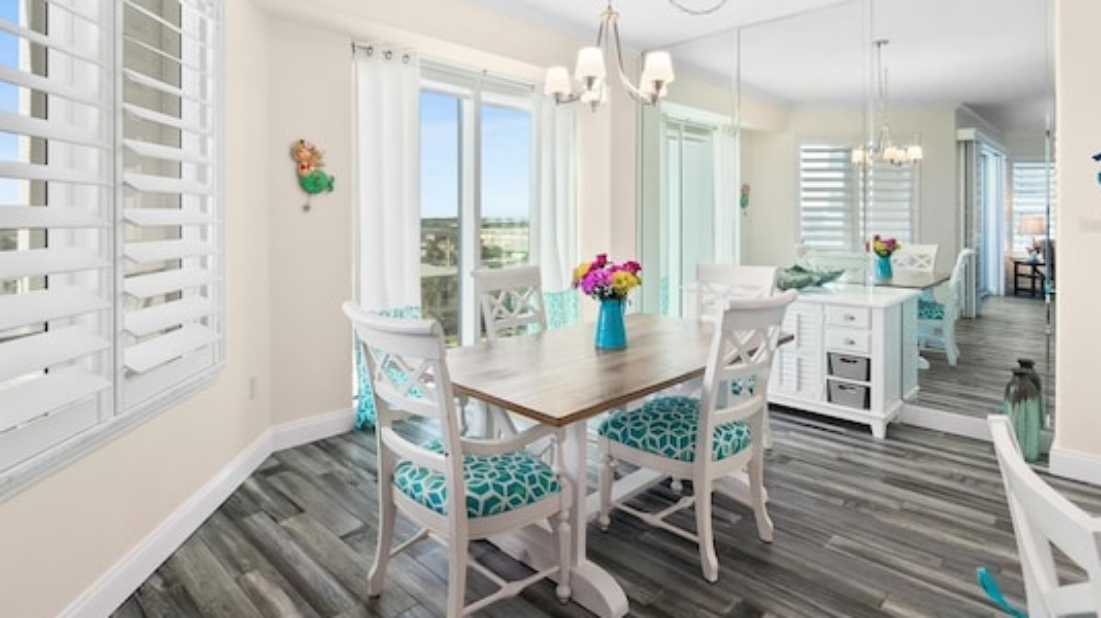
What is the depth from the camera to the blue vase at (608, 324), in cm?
258.2
